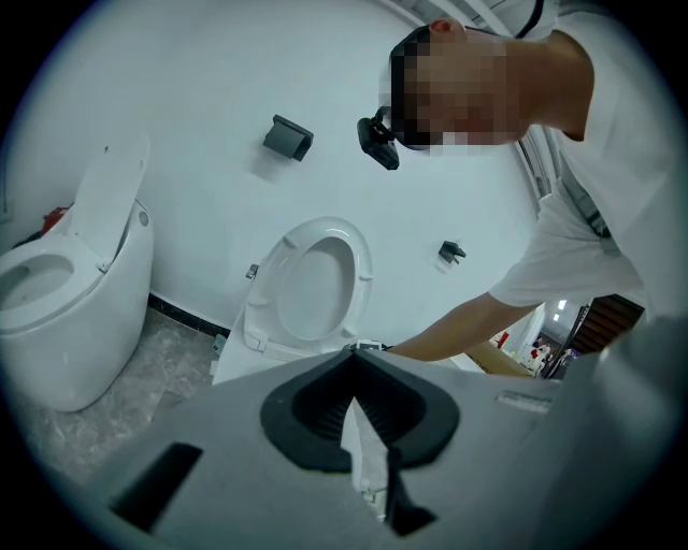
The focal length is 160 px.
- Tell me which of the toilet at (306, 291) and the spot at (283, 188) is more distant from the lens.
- the spot at (283, 188)
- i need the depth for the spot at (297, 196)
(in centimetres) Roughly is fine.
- 67 centimetres
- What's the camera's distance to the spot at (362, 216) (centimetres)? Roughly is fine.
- 78 centimetres
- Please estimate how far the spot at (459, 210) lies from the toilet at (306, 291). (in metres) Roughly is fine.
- 1.09 metres
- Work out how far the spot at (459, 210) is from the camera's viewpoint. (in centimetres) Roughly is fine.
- 93 centimetres
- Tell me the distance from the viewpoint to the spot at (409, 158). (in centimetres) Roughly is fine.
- 74 centimetres
